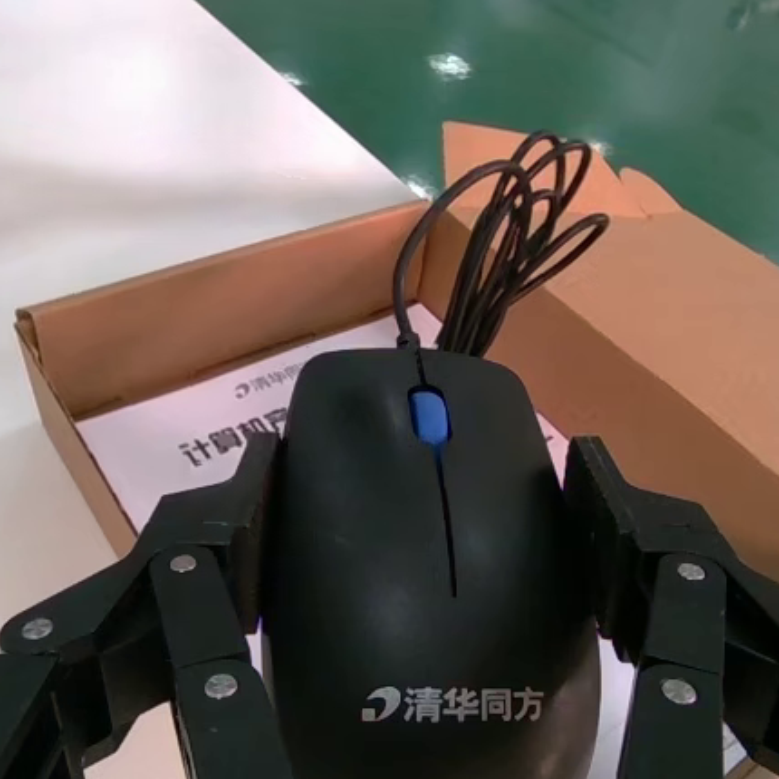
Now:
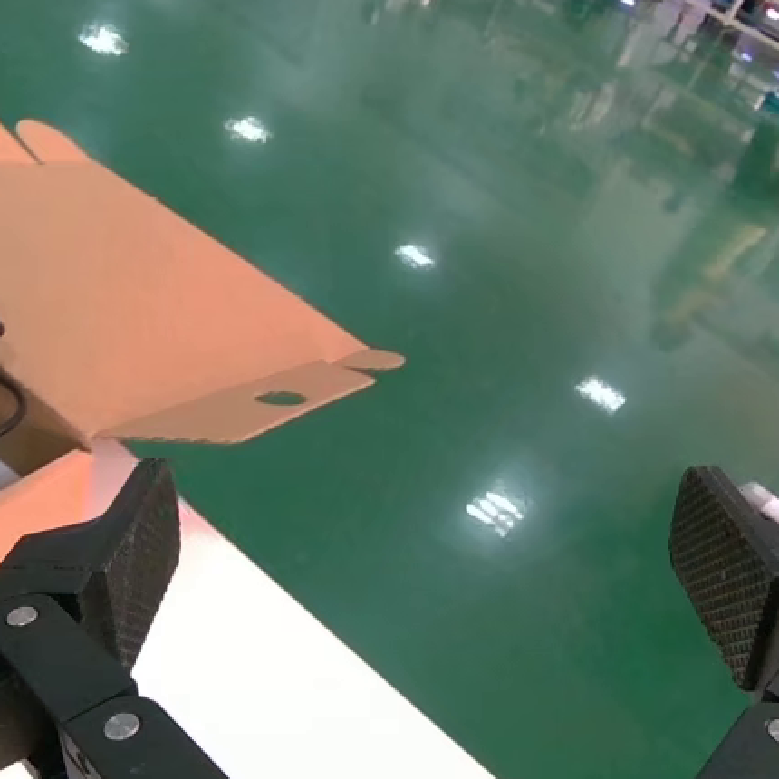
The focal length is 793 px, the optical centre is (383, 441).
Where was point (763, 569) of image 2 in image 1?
on the gripper
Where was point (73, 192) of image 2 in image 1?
[695, 252]
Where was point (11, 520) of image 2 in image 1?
out of view
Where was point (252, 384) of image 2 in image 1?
out of view
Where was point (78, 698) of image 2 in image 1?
on the gripper
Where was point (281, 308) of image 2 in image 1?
out of view
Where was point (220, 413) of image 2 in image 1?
out of view
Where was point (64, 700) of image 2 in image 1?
on the gripper
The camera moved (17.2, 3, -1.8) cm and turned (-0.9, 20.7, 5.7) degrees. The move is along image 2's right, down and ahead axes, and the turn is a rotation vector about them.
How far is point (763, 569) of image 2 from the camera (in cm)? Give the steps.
Match in image 1: it moves with the camera, so can't triangulate
Depth by eye ≈ 11.5 cm
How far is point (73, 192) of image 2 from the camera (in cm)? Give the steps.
Match in image 1: (695, 252)
Lens distortion: small
Corrected for the turn = (695, 252) rotated by (0.9, -20.7, -5.7) degrees = (376, 237)
Disparity in x = 376 − 73 = 303 px
Pixels from centre = 376 − 383 = -7 px
Depth = (focal length × move right − pixels from centre × move ahead) ÷ disparity = (793 × 17.2 − (-7) × (-1.8)) ÷ 303 = (13639.6 − 12.6) ÷ 303 = 13627 ÷ 303 = 45.0 cm
